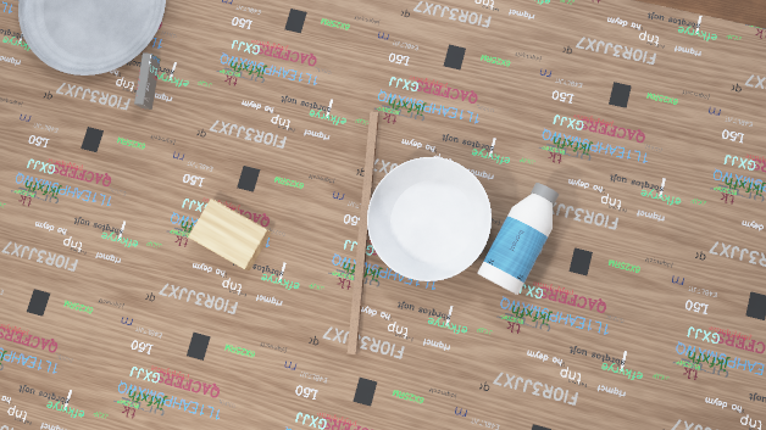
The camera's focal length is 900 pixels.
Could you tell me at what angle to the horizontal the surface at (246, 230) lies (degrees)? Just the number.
0
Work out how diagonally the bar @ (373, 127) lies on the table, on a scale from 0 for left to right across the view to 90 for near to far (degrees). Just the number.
85
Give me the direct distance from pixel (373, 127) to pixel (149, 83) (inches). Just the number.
11.0
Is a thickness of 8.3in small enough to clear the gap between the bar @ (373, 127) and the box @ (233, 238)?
no
